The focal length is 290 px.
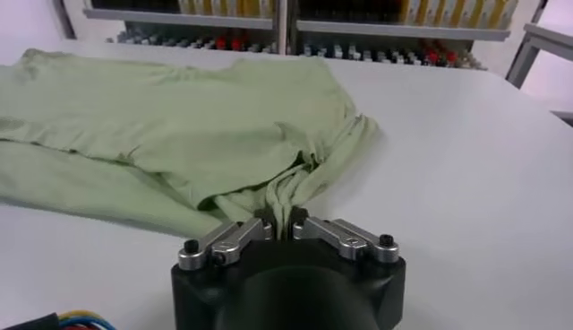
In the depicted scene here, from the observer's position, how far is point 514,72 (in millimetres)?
1092

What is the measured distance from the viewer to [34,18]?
1.941 m

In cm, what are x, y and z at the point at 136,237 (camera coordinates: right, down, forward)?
(-14.3, 6.6, 27.1)

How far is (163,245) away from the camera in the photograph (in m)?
0.267

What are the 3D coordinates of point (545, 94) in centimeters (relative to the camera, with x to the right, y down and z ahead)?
(165.0, -46.0, 187.3)

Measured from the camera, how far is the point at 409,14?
117.7cm

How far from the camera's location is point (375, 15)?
3.885ft

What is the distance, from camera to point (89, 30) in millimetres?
2035

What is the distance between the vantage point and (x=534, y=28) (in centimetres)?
98.9

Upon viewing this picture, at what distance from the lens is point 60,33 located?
1986 millimetres

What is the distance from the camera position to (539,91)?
6.120 feet
